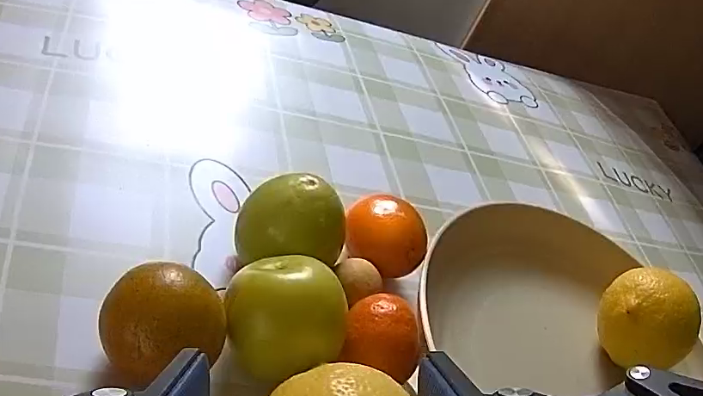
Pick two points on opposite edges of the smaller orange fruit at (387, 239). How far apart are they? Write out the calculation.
Physical size: about 3.7 cm
Edge pixels: (387, 194), (387, 277)
Size in the image = 277 - 194 = 83 px
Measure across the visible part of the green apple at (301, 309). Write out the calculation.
Physical size: about 4.2 cm
Edge pixels: (229, 335), (344, 294)
Size in the image = sqrt((344 - 229)^2 + (335 - 294)^2) = 122 px
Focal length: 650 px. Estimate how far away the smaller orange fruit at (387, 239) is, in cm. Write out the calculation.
Depth = focal length * physical size / size in the image = 650 * 3.7 / 83 = 29.0 cm
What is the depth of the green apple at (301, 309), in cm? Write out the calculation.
Depth = focal length * physical size / size in the image = 650 * 4.2 / 122 = 22.4 cm
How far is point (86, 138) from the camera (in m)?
0.29
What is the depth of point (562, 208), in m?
0.41
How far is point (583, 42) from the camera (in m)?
0.66
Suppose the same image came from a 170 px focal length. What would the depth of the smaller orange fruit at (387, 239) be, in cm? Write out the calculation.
Depth = focal length * physical size / size in the image = 170 * 3.7 / 83 = 7.6 cm
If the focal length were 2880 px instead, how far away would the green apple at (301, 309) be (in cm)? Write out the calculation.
Depth = focal length * physical size / size in the image = 2880 * 4.2 / 122 = 99.1 cm
